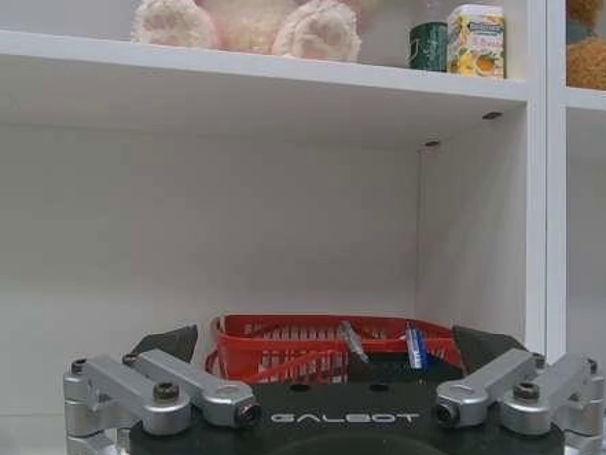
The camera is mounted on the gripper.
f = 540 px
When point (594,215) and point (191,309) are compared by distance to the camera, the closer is point (191,309).
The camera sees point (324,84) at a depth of 42.9 centimetres.
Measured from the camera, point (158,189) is 62.9 centimetres away.
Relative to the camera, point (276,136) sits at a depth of 62.7 centimetres.
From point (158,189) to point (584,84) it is 45.8 centimetres.
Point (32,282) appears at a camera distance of 60.0 centimetres.
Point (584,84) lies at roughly 48.9 centimetres from the camera.
